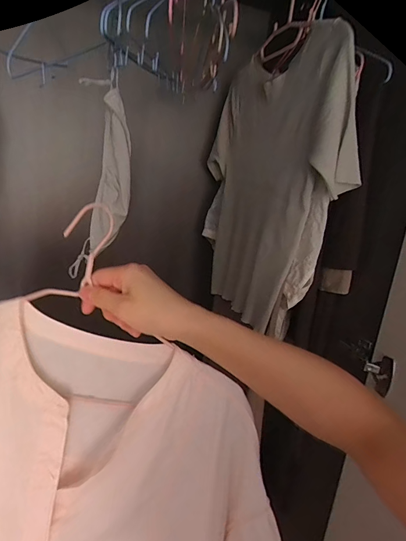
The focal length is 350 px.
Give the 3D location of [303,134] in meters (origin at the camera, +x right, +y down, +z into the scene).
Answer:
(0.174, -0.235, 0.607)

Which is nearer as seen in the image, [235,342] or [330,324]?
[235,342]

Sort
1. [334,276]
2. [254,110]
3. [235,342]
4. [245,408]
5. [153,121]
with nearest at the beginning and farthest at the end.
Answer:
[235,342]
[245,408]
[334,276]
[254,110]
[153,121]

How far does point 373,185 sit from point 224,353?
412 mm

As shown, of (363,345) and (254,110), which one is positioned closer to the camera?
(363,345)

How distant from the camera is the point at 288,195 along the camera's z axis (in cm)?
62.7

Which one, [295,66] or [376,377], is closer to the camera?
[376,377]

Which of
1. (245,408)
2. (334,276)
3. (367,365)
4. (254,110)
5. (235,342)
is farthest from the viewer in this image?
(254,110)

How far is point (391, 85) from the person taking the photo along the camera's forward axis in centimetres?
55.6

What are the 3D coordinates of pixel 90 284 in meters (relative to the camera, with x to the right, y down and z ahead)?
(-0.125, 0.015, 0.388)

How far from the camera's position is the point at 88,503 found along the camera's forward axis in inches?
14.77

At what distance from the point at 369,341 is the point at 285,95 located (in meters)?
0.474

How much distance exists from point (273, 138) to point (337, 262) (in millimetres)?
275

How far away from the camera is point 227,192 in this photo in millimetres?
867

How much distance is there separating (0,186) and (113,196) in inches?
20.25

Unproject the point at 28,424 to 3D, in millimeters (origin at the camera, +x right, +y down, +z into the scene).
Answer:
(-186, 164, 373)

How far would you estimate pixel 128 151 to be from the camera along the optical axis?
51.1cm

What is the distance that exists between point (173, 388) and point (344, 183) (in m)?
0.399

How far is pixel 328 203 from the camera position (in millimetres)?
570

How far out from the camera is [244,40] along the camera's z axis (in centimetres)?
80.8

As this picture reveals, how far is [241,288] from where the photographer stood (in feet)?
2.535

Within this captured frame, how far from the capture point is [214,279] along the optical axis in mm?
919

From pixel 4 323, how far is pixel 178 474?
0.251 meters
